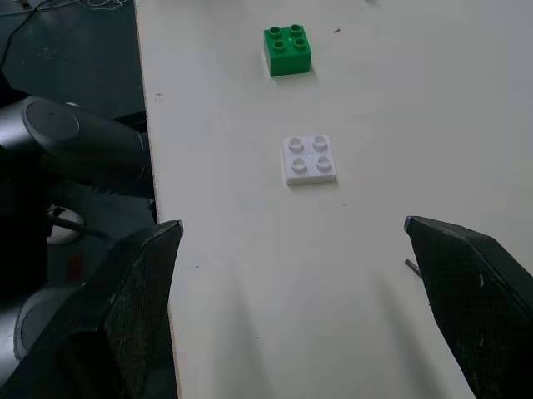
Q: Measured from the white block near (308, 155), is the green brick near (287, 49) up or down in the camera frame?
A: Up.
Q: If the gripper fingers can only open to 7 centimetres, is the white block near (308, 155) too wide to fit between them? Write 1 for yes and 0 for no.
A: 0
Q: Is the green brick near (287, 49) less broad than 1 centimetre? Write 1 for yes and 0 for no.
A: 0
